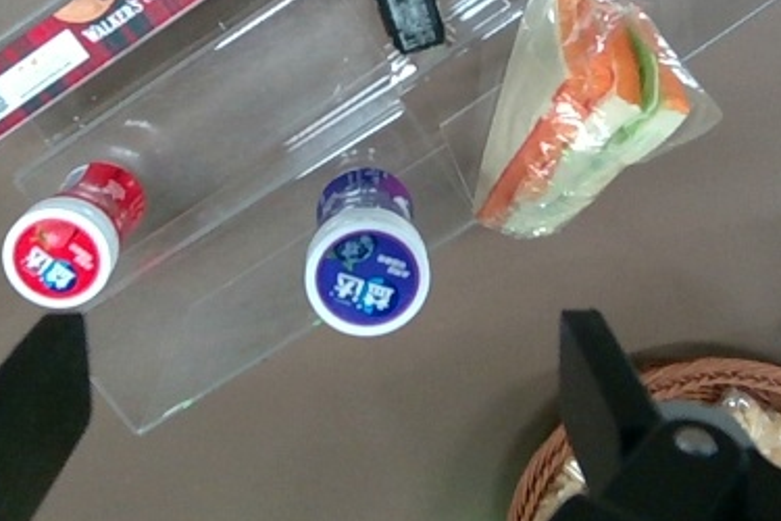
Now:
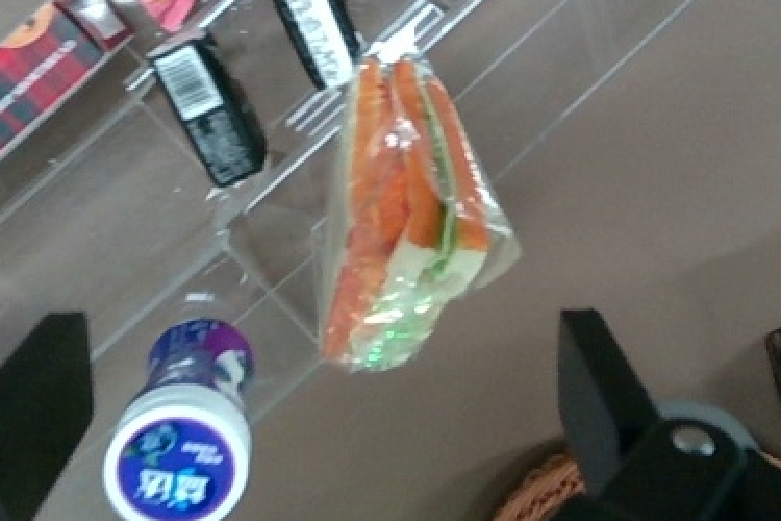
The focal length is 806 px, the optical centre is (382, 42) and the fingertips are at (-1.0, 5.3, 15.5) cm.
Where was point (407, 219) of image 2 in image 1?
[614, 79]
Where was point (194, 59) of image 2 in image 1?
out of view
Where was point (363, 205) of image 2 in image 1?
[578, 60]
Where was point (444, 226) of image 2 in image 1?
[649, 89]
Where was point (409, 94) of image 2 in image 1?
out of view
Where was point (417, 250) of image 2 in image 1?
[623, 106]
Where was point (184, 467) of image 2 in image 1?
[375, 276]
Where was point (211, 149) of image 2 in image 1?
[402, 16]
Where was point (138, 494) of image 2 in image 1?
[333, 293]
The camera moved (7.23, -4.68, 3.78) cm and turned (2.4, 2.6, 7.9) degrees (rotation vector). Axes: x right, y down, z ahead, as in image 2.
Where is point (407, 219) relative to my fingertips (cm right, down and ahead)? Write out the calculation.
Match in image 1: (614, 79)
Lens distortion: small
With the camera's turn undone = (614, 79) rotated by (-2.4, -2.6, -7.9) degrees = (581, 83)
Parallax in x = 581 - 407 = 174 px
Pixels from centre = 581 - 382 = 199 px
Depth = (focal length * move right - pixels from centre * move ahead) / parallax = (806 * 7.23 - 199 * 3.78) / 174 = (5827.38 - 752.22) / 174 = 5075.16 / 174 = 29.2 cm
Right of the camera = (x - centre x) * depth / focal length = (407 - 382) * 29.2 / 806 = 0.9 cm
Down from the camera = (y - centre y) * depth / focal length = (219 - 42) * 29.2 / 806 = 6.4 cm
From the fingertips = (right, down, depth) - fingertips = (0.9, 6.4, 29.2) - (-1.0, 5.3, 15.5) = (1.9, 1.1, 13.7) cm
Would closing now pinch that exact spot? no
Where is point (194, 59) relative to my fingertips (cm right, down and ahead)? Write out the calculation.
Match in image 1: out of view, so can't triangulate
Depth by eye: about 37.8 cm
Right of the camera = (x - centre x) * depth / focal length = (194 - 382) * 37.8 / 806 = -8.8 cm
Down from the camera = (y - centre y) * depth / focal length = (59 - 42) * 37.8 / 806 = 0.8 cm
From the fingertips = (right, down, depth) - fingertips = (-8.8, 0.8, 37.8) - (-1.0, 5.3, 15.5) = (-7.8, -4.5, 22.3) cm
Would closing now pinch that exact spot? no
